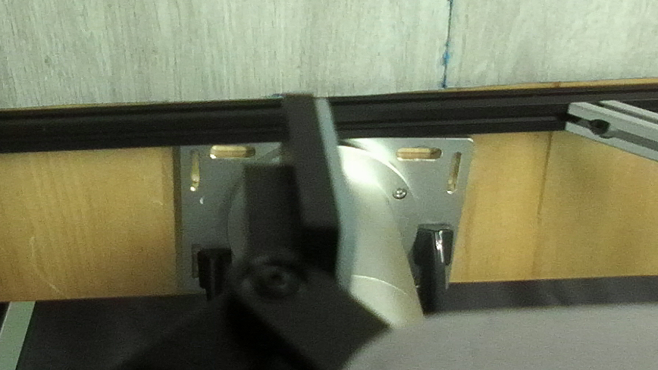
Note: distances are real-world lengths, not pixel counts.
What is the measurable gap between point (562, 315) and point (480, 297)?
22.48 inches

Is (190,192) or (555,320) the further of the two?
(190,192)

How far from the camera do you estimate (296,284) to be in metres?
0.107

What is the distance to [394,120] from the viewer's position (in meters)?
0.515

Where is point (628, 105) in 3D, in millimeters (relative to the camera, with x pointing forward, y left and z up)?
(502, -173, 47)

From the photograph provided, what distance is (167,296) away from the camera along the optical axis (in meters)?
0.599

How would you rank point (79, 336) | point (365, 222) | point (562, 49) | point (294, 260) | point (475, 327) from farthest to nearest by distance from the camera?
point (79, 336) → point (562, 49) → point (365, 222) → point (294, 260) → point (475, 327)

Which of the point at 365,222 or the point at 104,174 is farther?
the point at 104,174

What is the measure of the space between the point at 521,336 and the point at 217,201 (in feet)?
1.534

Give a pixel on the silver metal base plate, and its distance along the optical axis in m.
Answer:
(199, 222), 0.550 m

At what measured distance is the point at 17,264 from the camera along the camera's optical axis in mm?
563

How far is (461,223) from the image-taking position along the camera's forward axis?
0.573 meters

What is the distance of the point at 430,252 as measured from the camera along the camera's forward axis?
56.8cm

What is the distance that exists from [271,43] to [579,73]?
188mm

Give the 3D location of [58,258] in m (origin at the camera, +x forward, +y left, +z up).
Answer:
(0.562, 0.190, -0.052)

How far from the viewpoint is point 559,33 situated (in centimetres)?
50.2

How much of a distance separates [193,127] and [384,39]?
5.04 inches

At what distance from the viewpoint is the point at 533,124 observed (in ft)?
1.707
